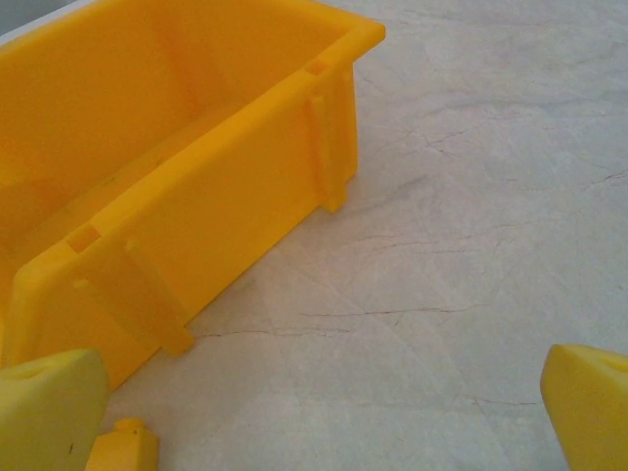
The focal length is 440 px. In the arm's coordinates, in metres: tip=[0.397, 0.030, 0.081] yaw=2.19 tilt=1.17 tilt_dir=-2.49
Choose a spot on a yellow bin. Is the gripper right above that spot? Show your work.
Yellow bin: at (151, 136)
Spot straight below the gripper: (341, 445)
Error right in the picture ≈ -0.097 m
Error up in the picture ≈ 0.150 m
Picture right, in the arm's axes = (cos(yaw), sin(yaw)) = (cos(2.19), sin(2.19)) = (-0.580, 0.814)
Picture up, in the arm's axes = (-sin(yaw), cos(yaw)) = (-0.814, -0.580)
Move = error right × picture right + error up × picture up = -0.097 × (-0.580, 0.814) + 0.150 × (-0.814, -0.580) = (-0.066, -0.166) m
New position = tip + move = (0.397, 0.030) + (-0.066, -0.166) = (0.331, -0.136) m
Distance to move = √((-0.066)² + (-0.166)²) = 0.179 m
Lined up (within 0.02 m)? 0.179 ≥ 0.02, so no
